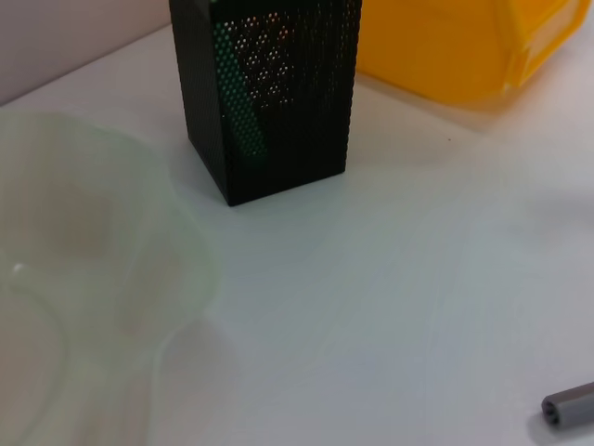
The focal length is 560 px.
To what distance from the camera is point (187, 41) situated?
265 mm

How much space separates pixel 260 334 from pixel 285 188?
3.60 inches

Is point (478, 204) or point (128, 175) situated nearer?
point (128, 175)

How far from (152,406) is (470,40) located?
9.81 inches

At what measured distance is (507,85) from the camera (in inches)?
12.56

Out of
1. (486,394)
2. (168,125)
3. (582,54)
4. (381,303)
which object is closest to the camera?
(486,394)

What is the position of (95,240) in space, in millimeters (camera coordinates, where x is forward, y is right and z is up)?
(260, -89, -7)

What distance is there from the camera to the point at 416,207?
0.295 metres

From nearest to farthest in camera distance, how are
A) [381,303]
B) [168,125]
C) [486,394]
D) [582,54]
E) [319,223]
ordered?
1. [486,394]
2. [381,303]
3. [319,223]
4. [168,125]
5. [582,54]

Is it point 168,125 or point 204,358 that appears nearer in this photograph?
point 204,358

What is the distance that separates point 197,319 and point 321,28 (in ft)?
0.449

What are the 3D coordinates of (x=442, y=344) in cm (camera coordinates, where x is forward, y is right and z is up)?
(23.7, 6.3, -5.0)

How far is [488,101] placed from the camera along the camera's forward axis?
36.6 centimetres

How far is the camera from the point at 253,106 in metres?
0.259

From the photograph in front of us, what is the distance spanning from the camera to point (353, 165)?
12.53 inches

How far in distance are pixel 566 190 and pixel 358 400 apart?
0.174 meters

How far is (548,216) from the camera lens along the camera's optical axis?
0.957ft

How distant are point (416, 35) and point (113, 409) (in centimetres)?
26.1

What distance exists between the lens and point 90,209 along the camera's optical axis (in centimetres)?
25.9

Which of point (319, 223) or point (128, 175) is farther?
point (319, 223)

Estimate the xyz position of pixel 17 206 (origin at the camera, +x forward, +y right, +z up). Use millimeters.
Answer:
(269, -129, 9)

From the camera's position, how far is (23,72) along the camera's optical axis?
35.1cm

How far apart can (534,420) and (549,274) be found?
0.252ft
